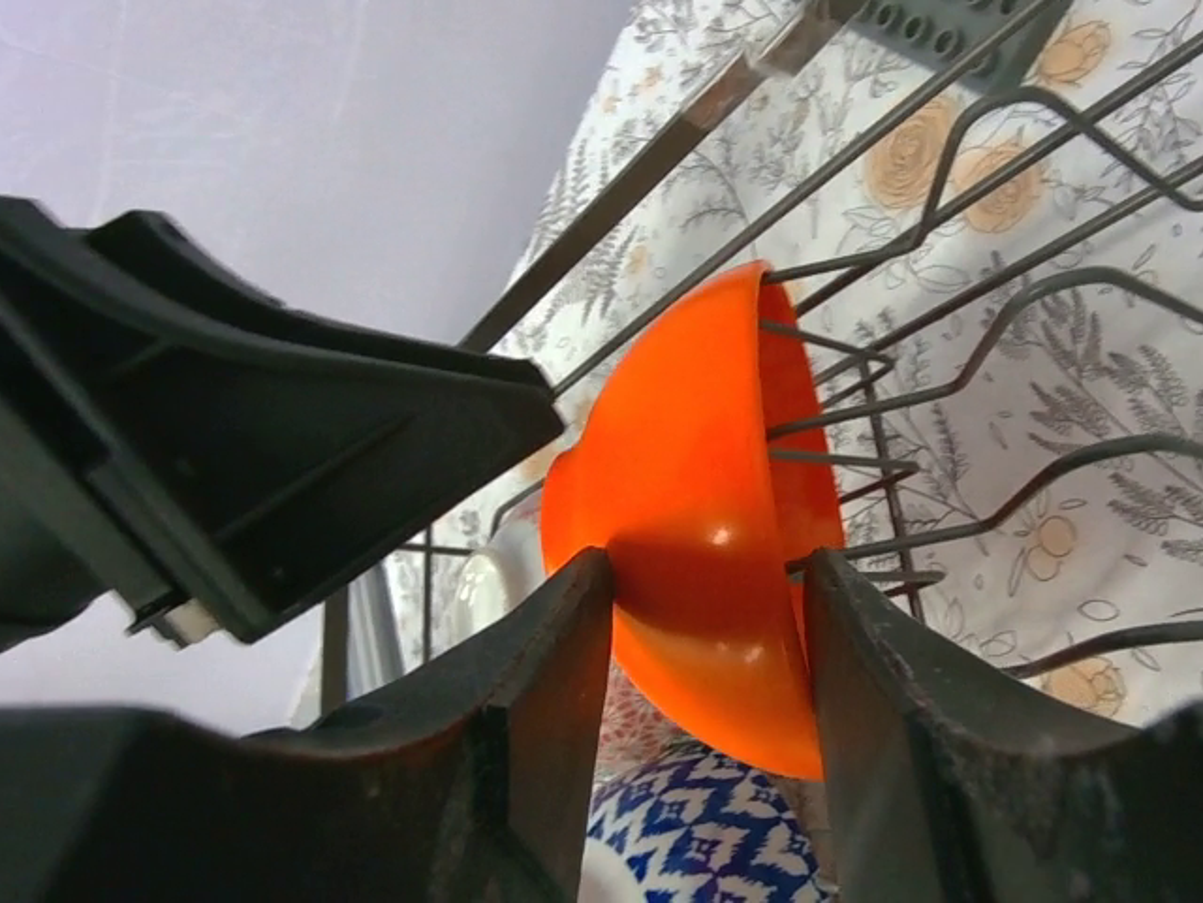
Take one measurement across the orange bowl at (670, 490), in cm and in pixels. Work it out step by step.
True span ≈ 8.3 cm
Edge pixels: (673, 720), (716, 278)
Span in the image = √((716 − 673)² + (720 − 278)²) = 444 px
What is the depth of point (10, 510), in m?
0.175
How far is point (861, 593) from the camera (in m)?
0.113
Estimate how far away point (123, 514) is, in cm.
16.8
